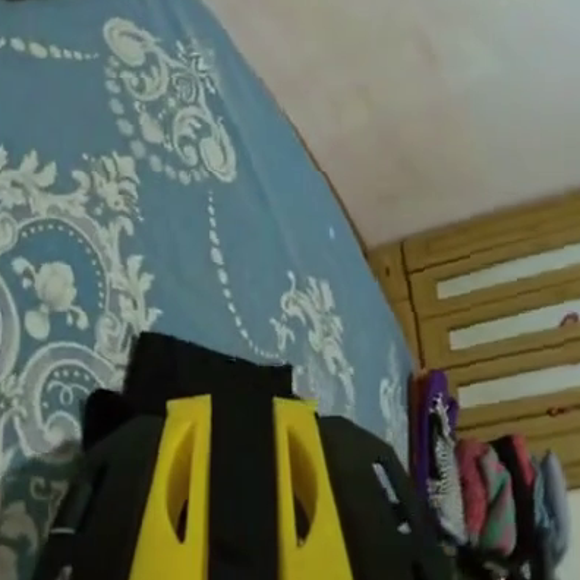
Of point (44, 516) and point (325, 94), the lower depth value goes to point (44, 516).
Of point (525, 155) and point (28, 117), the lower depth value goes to point (28, 117).
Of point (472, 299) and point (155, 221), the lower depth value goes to point (155, 221).
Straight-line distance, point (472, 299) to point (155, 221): two thousand three hundred six millimetres.
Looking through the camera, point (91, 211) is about three hundred twelve millimetres away.
